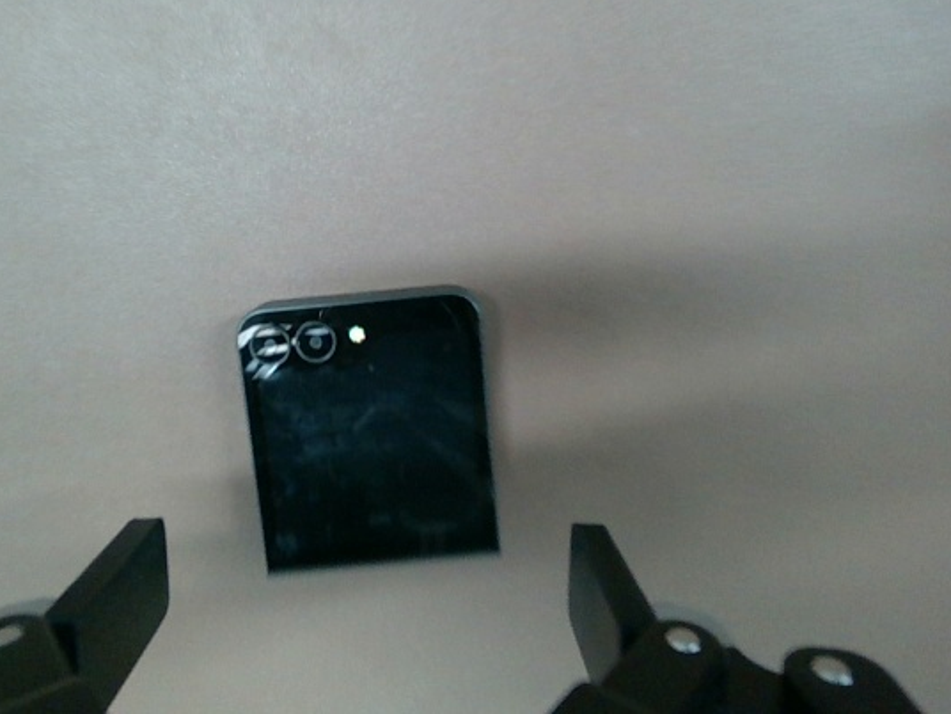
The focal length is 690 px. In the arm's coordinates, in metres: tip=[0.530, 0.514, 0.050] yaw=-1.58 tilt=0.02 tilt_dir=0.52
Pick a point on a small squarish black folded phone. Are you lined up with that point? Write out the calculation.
Small squarish black folded phone: at (373, 430)
Going straight down, the gripper lands at: (383, 471)
Gap right in the picture ≈ -0.002 m
Gap up in the picture ≈ 0.013 m
Picture right, in the arm's axes = (cos(yaw), sin(yaw)) = (cos(-1.58), sin(-1.58)) = (-0.009, -1.000)
Picture up, in the arm's axes = (-sin(yaw), cos(yaw)) = (1.000, -0.009)
Move = gap right × picture right + gap up × picture up = -0.002 × (-0.009, -1.000) + 0.013 × (1.000, -0.009) = (0.013, 0.002) m
New position = tip + move = (0.530, 0.514) + (0.013, 0.002) = (0.543, 0.516) m
Distance to move = √(0.013² + 0.002²) = 0.013 m
Lined up (within 0.02 m)? 0.013 < 0.02, so yes
